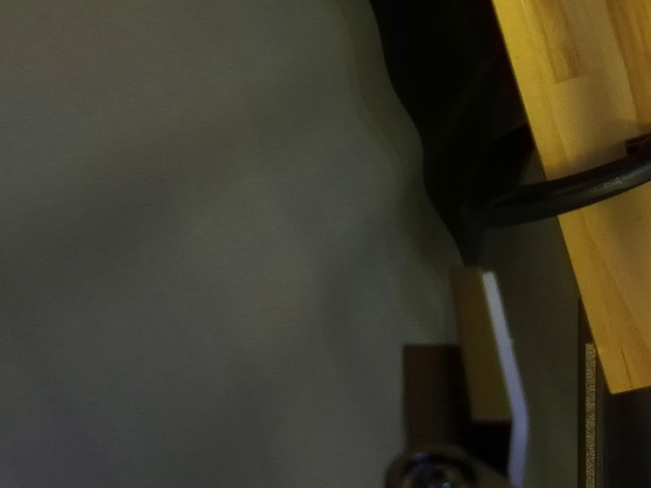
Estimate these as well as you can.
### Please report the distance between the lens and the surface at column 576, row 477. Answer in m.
0.601 m

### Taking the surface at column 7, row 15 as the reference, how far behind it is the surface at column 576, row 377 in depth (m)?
0.234 m

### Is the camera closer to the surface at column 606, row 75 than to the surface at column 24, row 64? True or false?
False

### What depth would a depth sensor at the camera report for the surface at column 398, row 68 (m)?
0.570 m

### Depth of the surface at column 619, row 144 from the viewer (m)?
0.524 m

